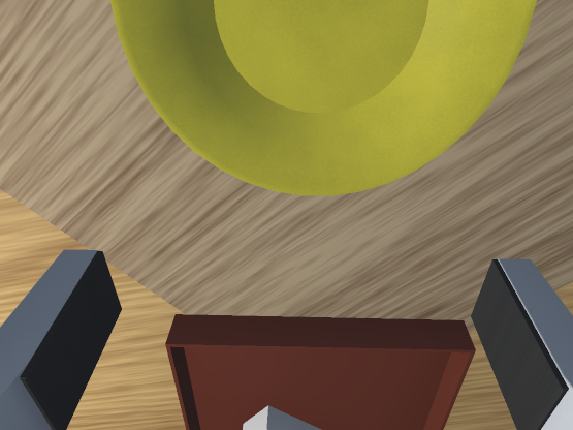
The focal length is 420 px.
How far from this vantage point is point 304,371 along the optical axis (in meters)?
0.291

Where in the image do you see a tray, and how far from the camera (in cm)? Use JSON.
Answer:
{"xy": [319, 386], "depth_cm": 30.0}

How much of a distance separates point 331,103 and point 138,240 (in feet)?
0.422

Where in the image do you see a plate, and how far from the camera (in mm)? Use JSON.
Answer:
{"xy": [321, 64], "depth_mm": 173}

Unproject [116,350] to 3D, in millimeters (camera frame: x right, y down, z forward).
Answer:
(-115, 92, 289)

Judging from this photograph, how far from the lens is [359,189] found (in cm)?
18.6

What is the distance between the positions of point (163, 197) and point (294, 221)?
0.068 metres

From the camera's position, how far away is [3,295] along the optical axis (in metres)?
0.262

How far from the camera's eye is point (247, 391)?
1.004 ft

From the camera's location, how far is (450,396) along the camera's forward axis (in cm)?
27.4

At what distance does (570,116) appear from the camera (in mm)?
185

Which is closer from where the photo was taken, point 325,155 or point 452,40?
point 452,40

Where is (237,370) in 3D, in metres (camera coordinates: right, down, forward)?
(-0.033, 0.108, 0.292)

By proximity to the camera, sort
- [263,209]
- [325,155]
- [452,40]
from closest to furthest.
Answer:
[452,40] < [325,155] < [263,209]

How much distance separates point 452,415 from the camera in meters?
0.323

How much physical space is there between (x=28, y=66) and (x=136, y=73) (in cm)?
5.8

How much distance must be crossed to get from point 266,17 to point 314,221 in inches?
4.01

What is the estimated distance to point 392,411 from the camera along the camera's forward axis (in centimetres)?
31.7

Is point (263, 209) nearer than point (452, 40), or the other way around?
point (452, 40)
